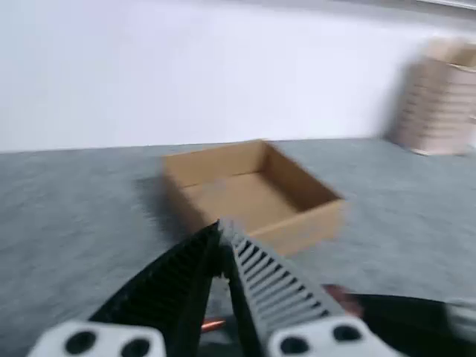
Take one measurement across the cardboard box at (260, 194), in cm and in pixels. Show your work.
Actual size ≈ 20.2 cm
Edge pixels: (164, 170), (340, 214)
Apparent size = √((340 − 164)² + (214 − 170)²) = 181 px
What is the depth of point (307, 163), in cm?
53.9
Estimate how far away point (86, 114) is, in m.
0.47
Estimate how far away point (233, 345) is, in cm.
25.6
